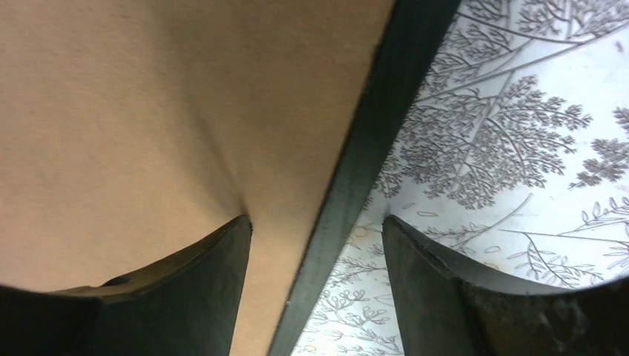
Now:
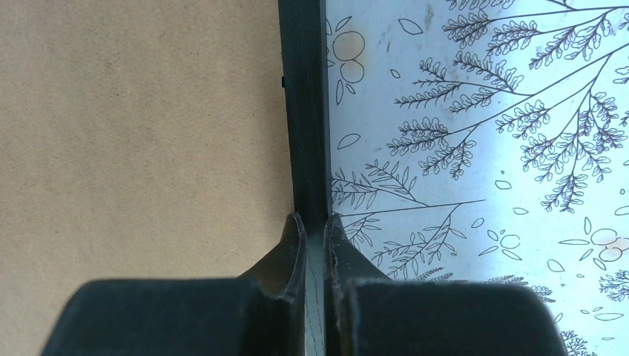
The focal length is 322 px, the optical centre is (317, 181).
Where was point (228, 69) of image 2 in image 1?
out of view
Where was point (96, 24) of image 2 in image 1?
out of view
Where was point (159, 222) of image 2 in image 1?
out of view
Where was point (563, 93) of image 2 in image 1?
out of view
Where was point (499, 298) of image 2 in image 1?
on the gripper
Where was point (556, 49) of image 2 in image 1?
out of view
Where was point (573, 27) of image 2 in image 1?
out of view
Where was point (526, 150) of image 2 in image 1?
out of view
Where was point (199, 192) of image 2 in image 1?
out of view
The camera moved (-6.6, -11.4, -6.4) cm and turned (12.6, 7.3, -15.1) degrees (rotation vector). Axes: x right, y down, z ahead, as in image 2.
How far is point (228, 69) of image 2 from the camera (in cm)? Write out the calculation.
In image 1: out of view, so can't triangulate
Depth by eye ~ 13.8 cm
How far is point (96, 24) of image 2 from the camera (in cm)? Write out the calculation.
In image 1: out of view, so can't triangulate
Depth by eye ~ 14.1 cm
